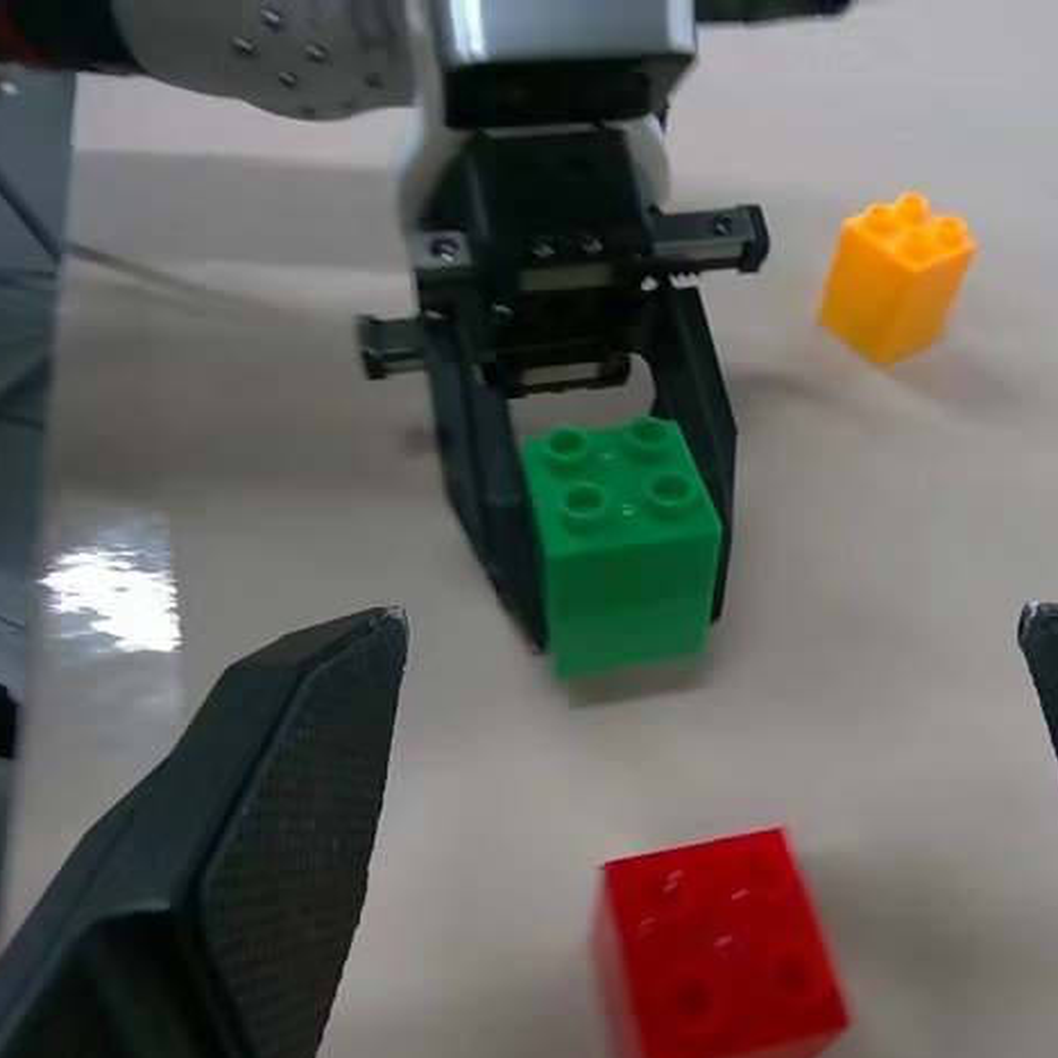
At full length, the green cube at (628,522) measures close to 1.9 inches.
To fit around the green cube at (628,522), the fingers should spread 1.3 inches.
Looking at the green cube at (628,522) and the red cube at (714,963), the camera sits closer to the red cube.
